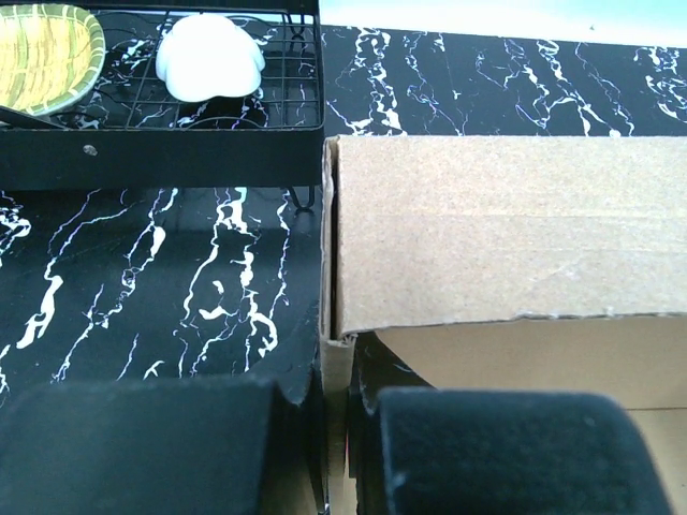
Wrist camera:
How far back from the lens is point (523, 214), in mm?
The depth is 88 mm.
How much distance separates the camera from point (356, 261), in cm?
The depth is 8.0 cm.
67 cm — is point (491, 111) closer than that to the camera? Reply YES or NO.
YES.
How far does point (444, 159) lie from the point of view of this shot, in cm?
9.8 cm or so.
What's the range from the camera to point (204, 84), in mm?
Estimated at 353 mm.
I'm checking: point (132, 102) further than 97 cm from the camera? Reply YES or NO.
NO.
